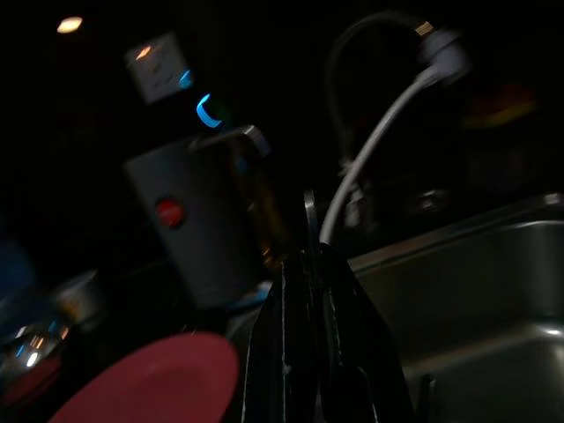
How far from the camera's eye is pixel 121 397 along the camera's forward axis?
1.266ft

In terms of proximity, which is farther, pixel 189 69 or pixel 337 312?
pixel 189 69

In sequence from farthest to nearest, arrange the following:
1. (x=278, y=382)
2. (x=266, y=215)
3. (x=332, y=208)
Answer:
(x=266, y=215) > (x=332, y=208) > (x=278, y=382)

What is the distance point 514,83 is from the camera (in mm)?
521

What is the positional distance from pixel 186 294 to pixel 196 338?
0.207 m

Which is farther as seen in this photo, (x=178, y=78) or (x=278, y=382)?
(x=178, y=78)

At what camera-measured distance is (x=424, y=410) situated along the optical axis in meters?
0.481

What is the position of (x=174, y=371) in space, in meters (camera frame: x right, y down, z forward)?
(-0.116, 0.184, 0.391)

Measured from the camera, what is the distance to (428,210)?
0.560 m

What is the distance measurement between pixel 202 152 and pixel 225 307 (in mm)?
227

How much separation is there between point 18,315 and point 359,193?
1.830 feet

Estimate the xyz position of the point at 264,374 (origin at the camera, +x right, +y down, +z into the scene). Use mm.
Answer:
(-3, 31, 65)

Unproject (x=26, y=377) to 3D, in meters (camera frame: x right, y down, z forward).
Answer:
(-0.276, 0.189, 0.389)

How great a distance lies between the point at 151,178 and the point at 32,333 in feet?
0.834

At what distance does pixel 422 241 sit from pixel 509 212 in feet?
0.420

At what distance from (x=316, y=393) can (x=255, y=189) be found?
18.91 inches

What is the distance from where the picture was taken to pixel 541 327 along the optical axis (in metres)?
0.495

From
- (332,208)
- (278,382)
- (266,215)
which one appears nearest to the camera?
(278,382)

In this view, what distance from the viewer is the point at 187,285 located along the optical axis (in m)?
0.527

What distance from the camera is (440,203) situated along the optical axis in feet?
1.846

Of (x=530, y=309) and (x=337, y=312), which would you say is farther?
(x=530, y=309)

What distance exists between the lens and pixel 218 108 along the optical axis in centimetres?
55.3

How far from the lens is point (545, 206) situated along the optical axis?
0.494 metres
